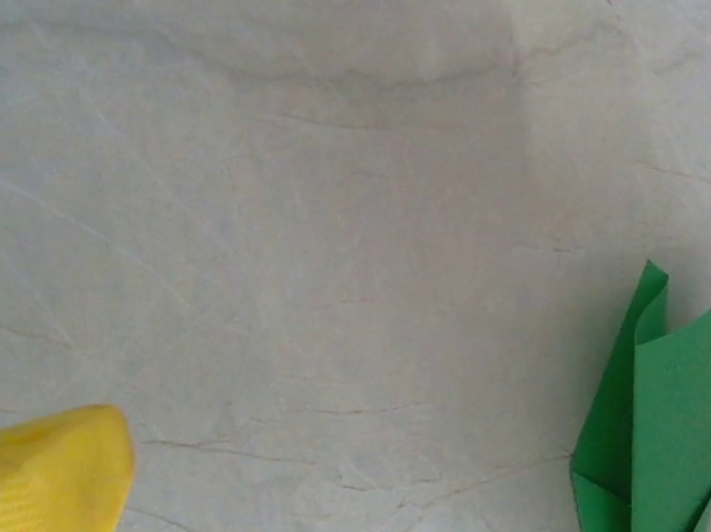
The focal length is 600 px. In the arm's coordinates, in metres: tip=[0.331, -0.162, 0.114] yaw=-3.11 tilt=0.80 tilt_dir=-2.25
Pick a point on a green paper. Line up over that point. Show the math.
Green paper: at (647, 459)
Where the gripper would land: (241, 368)
Offset right in the picture ~ 0.143 m
Offset up in the picture ~ -0.043 m
Picture right, in the arm's axes = (cos(yaw), sin(yaw)) = (cos(-3.11), sin(-3.11)) = (-1.000, -0.032)
Picture up, in the arm's axes = (-sin(yaw), cos(yaw)) = (0.032, -1.000)
Move = offset right * picture right + offset up * picture up = 0.143 * (-1.000, -0.032) + (-0.043) * (0.032, -1.000) = (-0.144, 0.038) m
Goal = tip + move = (0.331, -0.162) + (-0.144, 0.038) = (0.187, -0.124) m
Distance to move = sqrt((-0.144)**2 + 0.038**2) = 0.149 m
Lined up already (within 0.02 m)? 0.149 >= 0.02, so no
